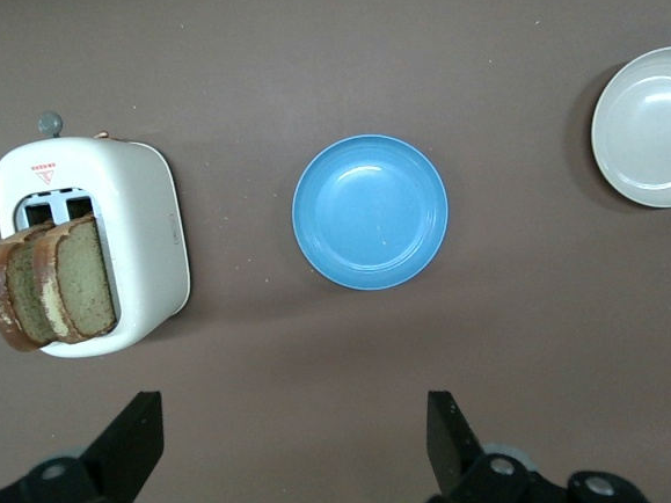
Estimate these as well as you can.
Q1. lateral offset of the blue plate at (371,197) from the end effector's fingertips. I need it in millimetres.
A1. About 70 mm right, I think.

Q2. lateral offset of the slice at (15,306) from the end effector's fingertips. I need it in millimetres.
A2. About 251 mm left, I think.

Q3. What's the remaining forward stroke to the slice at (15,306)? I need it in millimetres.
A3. 210 mm or so.

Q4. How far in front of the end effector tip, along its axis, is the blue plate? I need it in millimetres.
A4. Close to 428 mm.

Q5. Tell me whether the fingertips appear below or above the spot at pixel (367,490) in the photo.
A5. In the photo, the fingertips are above the spot at pixel (367,490).

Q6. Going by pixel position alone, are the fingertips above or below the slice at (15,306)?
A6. In the 2D image, the fingertips are below the slice at (15,306).

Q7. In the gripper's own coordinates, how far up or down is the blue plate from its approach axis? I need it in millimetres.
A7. 68 mm up in the wrist view.

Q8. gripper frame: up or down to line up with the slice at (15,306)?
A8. Shift down.

